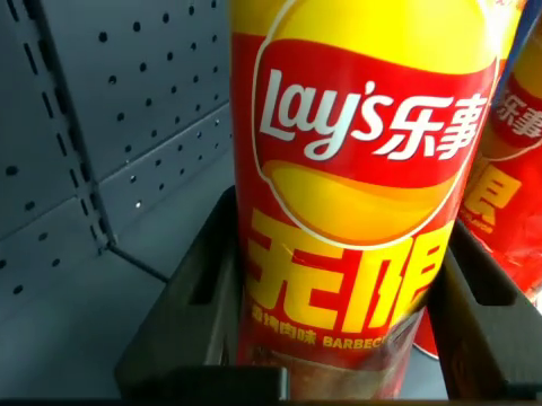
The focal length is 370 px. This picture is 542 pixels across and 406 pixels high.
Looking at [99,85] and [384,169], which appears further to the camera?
[99,85]

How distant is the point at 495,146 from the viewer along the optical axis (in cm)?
15.7

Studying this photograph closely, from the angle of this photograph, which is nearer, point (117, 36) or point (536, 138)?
point (536, 138)

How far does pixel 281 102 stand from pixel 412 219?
3.5cm

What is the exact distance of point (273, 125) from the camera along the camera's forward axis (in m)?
0.072

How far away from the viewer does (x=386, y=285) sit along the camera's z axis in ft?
0.262

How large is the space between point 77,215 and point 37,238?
0.085 feet

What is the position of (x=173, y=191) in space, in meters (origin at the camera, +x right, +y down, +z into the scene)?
(-0.082, -0.010, 0.324)

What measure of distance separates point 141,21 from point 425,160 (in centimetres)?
22.8

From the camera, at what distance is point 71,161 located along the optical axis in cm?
23.3

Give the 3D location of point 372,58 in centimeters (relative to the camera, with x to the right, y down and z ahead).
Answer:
(1.7, -2.4, 6.0)

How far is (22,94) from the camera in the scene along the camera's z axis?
0.643ft

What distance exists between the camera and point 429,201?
2.84 inches

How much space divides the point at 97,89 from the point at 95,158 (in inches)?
1.70

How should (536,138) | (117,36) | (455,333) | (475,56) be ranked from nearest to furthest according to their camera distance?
(475,56)
(455,333)
(536,138)
(117,36)

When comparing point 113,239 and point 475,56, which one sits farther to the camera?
point 113,239

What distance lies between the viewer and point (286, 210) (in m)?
0.077

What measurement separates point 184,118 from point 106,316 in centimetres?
15.8

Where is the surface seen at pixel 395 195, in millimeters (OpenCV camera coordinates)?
(25, -1, 70)

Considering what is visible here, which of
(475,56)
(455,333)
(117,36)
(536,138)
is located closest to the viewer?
(475,56)

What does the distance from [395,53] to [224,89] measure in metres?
0.293

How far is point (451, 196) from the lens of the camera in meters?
0.075

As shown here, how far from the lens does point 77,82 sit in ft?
0.706
